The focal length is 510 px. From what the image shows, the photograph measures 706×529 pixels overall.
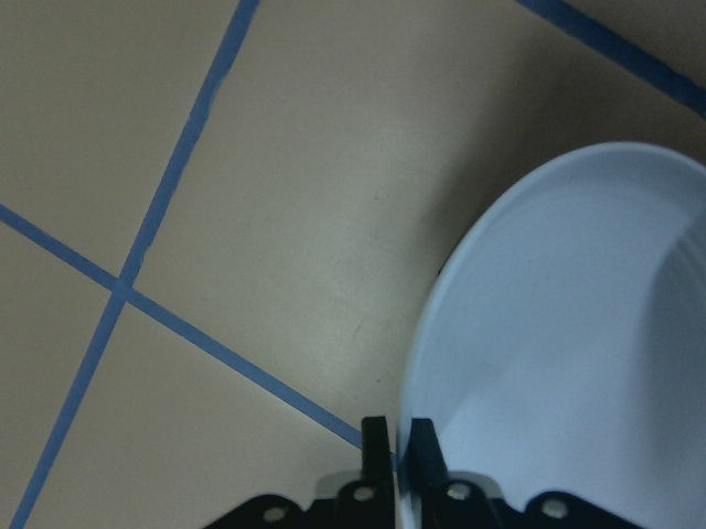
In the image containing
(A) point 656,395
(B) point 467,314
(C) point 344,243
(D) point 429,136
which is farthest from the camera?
(C) point 344,243

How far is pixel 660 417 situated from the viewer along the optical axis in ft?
0.709

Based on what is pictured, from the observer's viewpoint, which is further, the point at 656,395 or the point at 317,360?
the point at 317,360

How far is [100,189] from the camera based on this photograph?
0.944 ft

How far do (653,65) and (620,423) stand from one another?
0.511 ft

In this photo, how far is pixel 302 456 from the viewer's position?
0.305 meters

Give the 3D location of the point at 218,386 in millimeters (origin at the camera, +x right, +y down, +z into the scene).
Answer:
(-81, 71, 304)

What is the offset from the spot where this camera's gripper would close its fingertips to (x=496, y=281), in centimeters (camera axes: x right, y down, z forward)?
(3.8, -5.2, 2.2)

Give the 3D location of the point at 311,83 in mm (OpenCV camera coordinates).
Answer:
(-22, -91, 252)

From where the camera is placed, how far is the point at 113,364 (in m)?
0.314

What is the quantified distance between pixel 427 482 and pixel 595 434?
0.124 metres

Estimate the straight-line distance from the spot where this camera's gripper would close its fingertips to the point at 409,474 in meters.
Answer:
0.018

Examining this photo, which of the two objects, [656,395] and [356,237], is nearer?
[656,395]

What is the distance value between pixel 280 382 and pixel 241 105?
155mm

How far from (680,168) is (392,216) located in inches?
4.93

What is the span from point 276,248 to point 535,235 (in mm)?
143

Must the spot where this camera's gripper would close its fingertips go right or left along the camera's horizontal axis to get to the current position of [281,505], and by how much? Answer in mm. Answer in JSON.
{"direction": "left", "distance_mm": 28}

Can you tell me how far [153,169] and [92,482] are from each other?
21.7 centimetres

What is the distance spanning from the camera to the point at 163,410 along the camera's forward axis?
316mm

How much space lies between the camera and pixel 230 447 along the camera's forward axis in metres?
0.313

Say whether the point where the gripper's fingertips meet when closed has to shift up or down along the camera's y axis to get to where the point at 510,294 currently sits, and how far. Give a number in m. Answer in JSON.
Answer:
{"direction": "up", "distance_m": 0.047}

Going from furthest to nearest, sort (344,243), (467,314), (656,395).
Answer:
(344,243)
(656,395)
(467,314)

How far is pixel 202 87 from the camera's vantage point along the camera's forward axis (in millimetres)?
263

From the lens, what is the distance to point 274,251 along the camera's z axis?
0.911 feet

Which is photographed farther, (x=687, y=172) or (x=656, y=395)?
(x=656, y=395)

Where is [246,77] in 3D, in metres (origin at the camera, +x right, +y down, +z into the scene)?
(-0.055, -0.095, 0.258)

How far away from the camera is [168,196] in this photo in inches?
11.08
